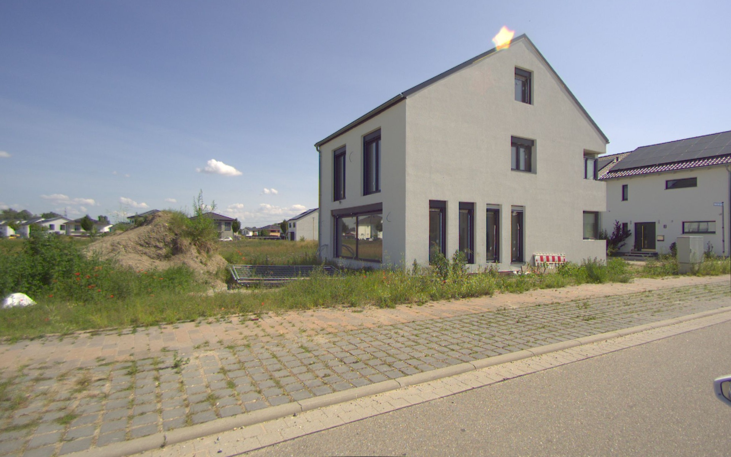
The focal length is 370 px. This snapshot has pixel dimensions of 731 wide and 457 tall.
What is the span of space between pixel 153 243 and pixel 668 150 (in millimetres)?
35269

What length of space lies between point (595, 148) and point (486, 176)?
25.3 feet

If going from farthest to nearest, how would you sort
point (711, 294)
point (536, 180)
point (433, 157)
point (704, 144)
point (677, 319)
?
1. point (704, 144)
2. point (536, 180)
3. point (433, 157)
4. point (711, 294)
5. point (677, 319)

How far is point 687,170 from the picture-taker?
85.3 feet

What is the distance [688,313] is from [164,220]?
12.9m

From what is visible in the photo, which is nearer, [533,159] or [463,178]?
[463,178]

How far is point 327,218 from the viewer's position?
60.9 feet

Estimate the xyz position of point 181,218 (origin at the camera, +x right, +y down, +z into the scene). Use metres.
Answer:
(-5.43, -0.37, 10.92)

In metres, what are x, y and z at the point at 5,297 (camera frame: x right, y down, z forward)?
(-6.46, 1.13, 6.67)

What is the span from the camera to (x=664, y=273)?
13.4m

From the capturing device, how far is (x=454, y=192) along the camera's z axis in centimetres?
1391

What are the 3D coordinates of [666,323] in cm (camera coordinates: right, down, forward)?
(497, 148, 624)

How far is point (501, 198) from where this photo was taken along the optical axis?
49.7ft

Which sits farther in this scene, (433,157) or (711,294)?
(433,157)

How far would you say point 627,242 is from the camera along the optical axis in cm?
2934

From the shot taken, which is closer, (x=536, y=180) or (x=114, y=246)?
(x=114, y=246)

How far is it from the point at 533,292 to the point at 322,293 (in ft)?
16.3

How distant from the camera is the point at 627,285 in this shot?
1018 cm

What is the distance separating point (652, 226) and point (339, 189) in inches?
967

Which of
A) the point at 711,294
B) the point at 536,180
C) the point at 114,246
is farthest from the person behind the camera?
the point at 536,180

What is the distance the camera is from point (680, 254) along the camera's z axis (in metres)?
14.5

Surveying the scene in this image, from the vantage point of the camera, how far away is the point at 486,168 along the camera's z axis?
48.3ft

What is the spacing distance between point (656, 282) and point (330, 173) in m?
13.4
